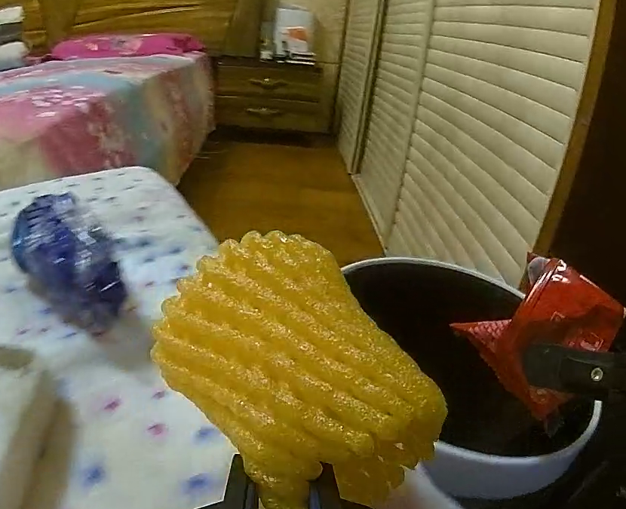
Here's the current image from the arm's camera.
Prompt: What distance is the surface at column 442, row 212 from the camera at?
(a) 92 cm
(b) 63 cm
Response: a

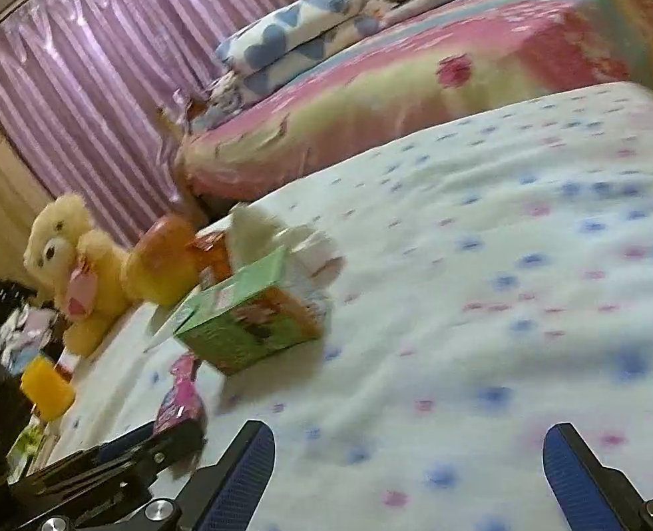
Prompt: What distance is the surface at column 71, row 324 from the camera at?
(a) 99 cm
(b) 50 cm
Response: b

